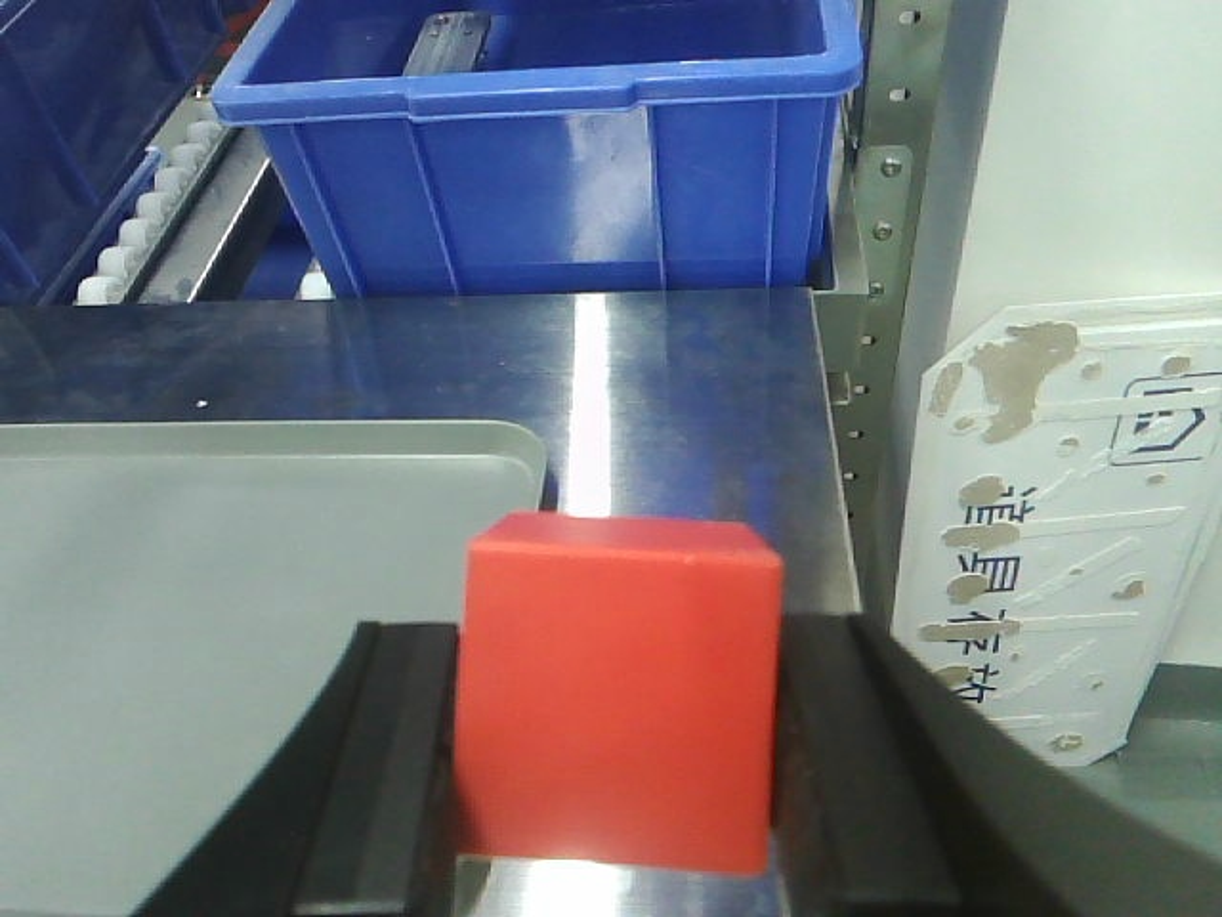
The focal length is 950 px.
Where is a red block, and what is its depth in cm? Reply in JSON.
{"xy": [617, 650], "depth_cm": 9.9}
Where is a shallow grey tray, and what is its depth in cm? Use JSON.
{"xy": [193, 568], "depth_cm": 42.9}
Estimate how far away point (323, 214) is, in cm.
58.0
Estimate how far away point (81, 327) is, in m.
0.610
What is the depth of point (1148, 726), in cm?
121.4
